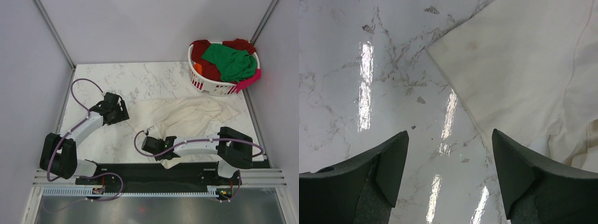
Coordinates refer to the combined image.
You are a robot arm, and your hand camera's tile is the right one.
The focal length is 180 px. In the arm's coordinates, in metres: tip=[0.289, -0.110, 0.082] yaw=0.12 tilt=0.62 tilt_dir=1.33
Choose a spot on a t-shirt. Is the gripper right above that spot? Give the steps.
T-shirt: at (518, 69)
Going straight down, the gripper lands at: (435, 112)
Error right in the picture ≈ 0.102 m
Error up in the picture ≈ 0.045 m
Picture right, in the arm's axes = (cos(yaw), sin(yaw)) = (cos(0.12), sin(0.12)) = (0.993, 0.120)
Picture up, in the arm's axes = (-sin(yaw), cos(yaw)) = (-0.120, 0.993)
Move = error right * picture right + error up * picture up = 0.102 * (0.993, 0.120) + 0.045 * (-0.120, 0.993) = (0.096, 0.057) m
New position = tip + move = (0.289, -0.110) + (0.096, 0.057) = (0.385, -0.053) m
Length of the move = sqrt(0.096^2 + 0.057^2) = 0.112 m
Lined up (within 0.02 m)? 0.112 >= 0.02, so no
